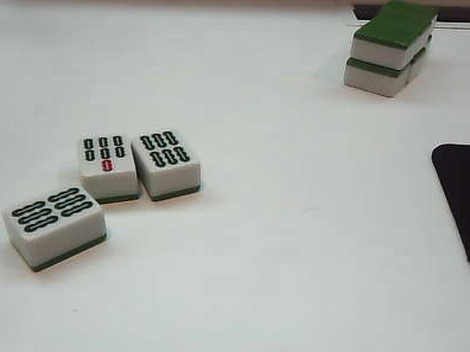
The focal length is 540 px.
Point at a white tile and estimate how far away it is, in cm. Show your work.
Pixel: (55, 225)
Edge pixels: (13, 244), (98, 204)
Apparent span = sqrt((98 - 13)**2 + (244 - 204)**2) = 94 px
Physical span ~ 4.8 cm
Depth = focal length * physical span / apparent span = 540 * 4.8 / 94 = 27.6 cm
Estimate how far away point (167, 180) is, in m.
0.33
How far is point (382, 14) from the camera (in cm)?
47.4
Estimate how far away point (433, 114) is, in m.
0.43
